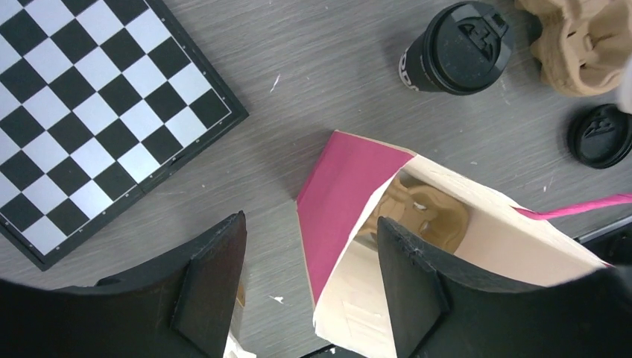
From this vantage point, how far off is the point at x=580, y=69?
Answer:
About 414 millimeters.
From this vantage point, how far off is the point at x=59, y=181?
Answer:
About 375 millimeters.
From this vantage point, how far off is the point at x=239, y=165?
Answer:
About 417 millimeters.
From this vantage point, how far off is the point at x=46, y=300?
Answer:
About 42 millimeters.
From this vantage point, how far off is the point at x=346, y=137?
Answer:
About 332 millimeters.
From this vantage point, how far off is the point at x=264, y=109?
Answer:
About 410 millimeters.
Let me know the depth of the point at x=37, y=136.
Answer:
About 363 millimeters.
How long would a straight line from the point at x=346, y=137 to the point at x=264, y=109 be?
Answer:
About 132 millimeters.
